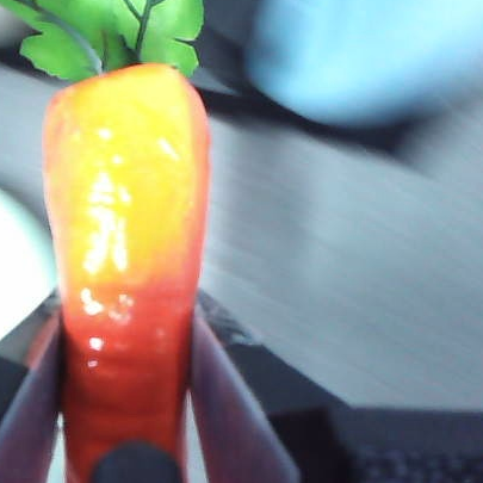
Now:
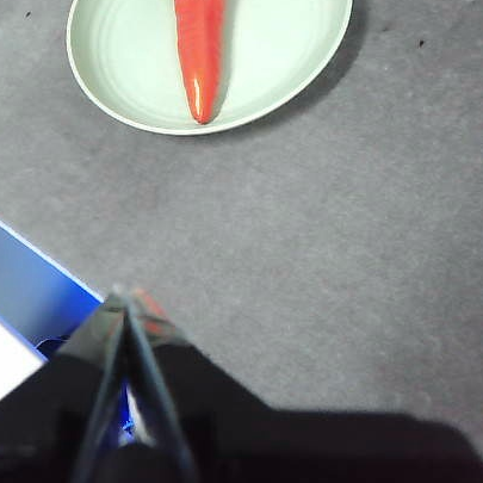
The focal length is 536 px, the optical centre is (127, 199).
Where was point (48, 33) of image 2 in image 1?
out of view
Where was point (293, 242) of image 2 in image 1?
out of view
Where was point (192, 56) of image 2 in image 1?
out of view
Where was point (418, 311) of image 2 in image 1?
out of view
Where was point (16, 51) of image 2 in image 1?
out of view
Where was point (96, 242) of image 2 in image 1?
out of view
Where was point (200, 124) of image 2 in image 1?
out of view
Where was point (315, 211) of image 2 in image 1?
out of view
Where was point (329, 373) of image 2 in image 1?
out of view
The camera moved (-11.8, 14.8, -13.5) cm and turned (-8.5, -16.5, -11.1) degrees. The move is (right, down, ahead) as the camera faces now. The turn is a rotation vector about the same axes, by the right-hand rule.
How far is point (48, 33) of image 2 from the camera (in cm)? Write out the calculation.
Match in image 1: out of view, so can't triangulate
Depth ≈ 44.4 cm
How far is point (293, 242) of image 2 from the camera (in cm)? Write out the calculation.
Match in image 1: out of view, so can't triangulate
Depth ≈ 32.5 cm
